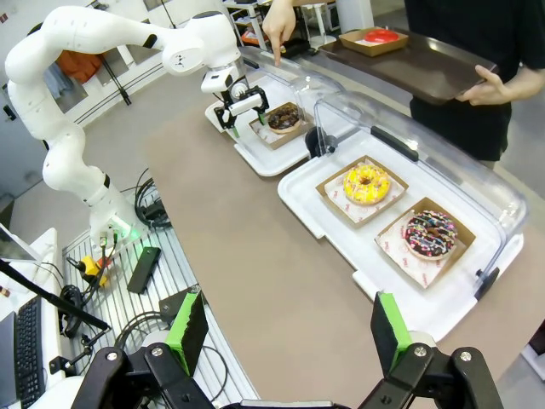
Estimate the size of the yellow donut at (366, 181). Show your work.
True size: about 9.4 cm
Edge pixels: (343, 184), (389, 184)
Apparent size = 389 - 343 = 46 px
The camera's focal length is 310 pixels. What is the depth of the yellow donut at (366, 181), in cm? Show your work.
Depth = focal length * true size / apparent size = 310 * 9.4 / 46 = 63.3 cm
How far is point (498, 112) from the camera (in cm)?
59.6
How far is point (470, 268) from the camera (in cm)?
44.6
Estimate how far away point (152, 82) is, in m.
3.686
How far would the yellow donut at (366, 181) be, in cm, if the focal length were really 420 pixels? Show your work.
Depth = focal length * true size / apparent size = 420 * 9.4 / 46 = 85.8 cm
